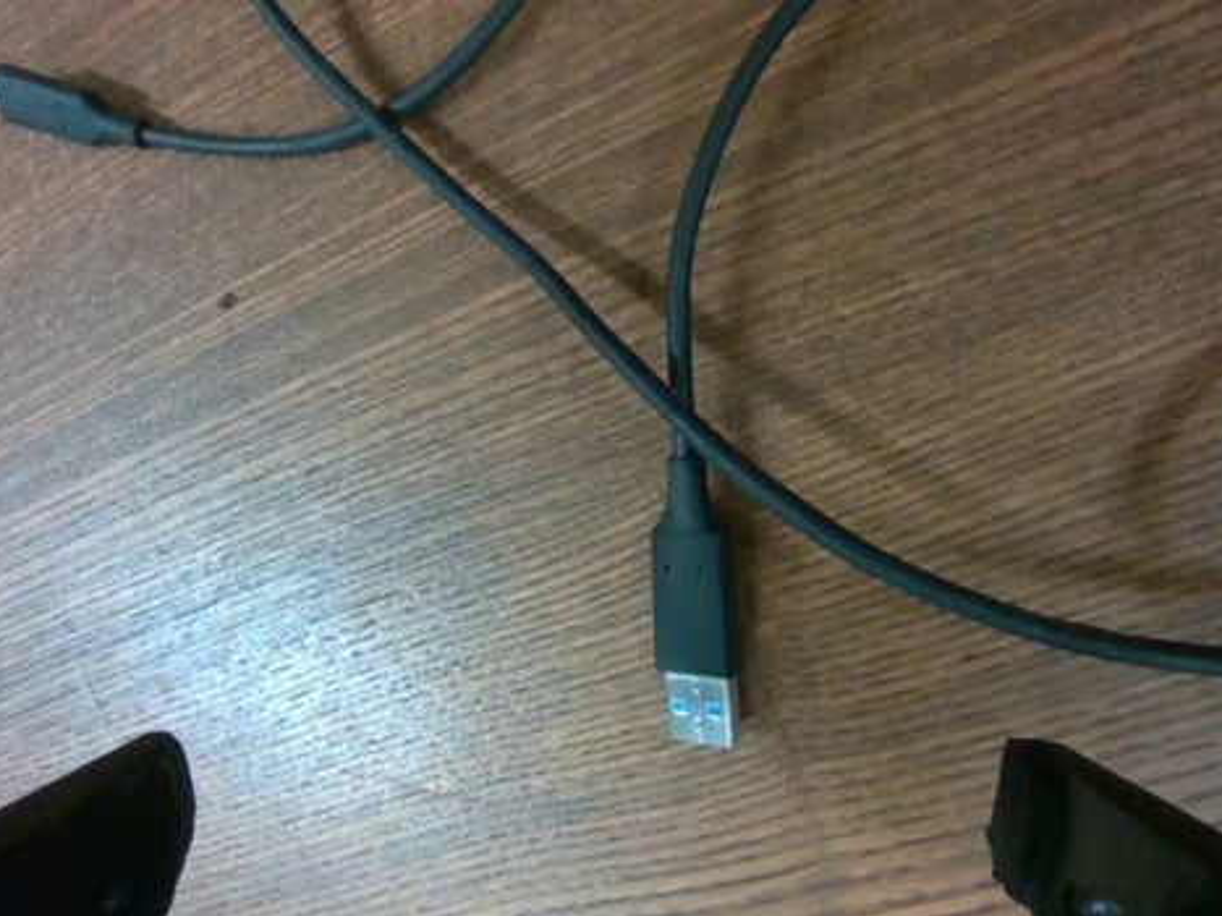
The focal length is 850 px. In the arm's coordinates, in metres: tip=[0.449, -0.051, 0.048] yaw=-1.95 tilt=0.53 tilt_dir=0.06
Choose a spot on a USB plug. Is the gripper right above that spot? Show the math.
USB plug: at (694, 577)
Going straight down, the gripper lands at: (680, 688)
Offset right in the image ≈ 0.002 m
Offset up in the image ≈ 0.018 m
Image right, in the arm's axes = (cos(yaw), sin(yaw)) = (cos(-1.95), sin(-1.95)) = (-0.370, -0.929)
Image up, in the arm's axes = (-sin(yaw), cos(yaw)) = (0.929, -0.370)
Move = offset right · image right + offset up · image up = 0.002 · (-0.370, -0.929) + 0.018 · (0.929, -0.370) = (0.016, -0.009) m
Target = tip + move = (0.449, -0.051) + (0.016, -0.009) = (0.465, -0.060) m
Length of the move = √(0.016² + (-0.009)²) = 0.018 m
Lined up (within 0.02 m)? 0.018 < 0.02, so yes
